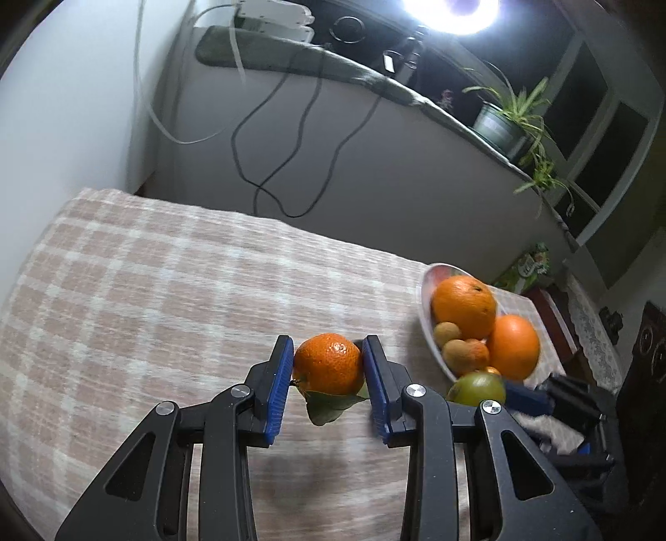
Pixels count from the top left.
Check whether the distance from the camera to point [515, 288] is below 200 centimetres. yes
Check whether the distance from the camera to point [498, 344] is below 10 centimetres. no
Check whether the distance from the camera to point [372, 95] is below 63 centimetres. yes
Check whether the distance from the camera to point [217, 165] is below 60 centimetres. yes
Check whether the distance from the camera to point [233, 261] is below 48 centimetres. yes
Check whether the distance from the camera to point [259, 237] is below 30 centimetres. yes
